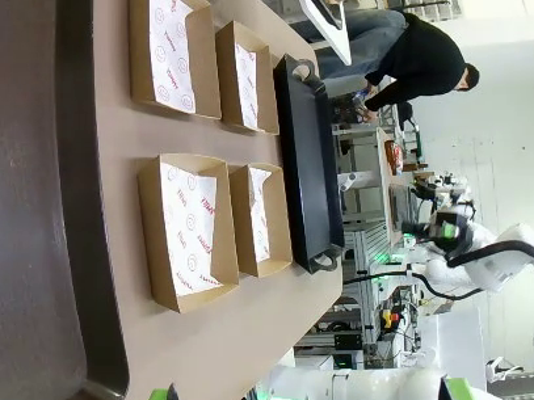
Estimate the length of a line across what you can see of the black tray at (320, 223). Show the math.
Actual size ≈ 41.5 cm
Edges: (298, 61), (321, 269)
Size in pixels = √((321 - 298)² + (269 - 61)²) = 209 px
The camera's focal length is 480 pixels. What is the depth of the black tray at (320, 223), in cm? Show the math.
Depth = focal length × actual size / size in pixels = 480 × 41.5 / 209 = 95.3 cm
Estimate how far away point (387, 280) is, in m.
2.676
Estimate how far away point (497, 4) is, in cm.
426.3
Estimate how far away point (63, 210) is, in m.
0.319
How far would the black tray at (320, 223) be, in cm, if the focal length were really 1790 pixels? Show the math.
Depth = focal length × actual size / size in pixels = 1790 × 41.5 / 209 = 355.4 cm
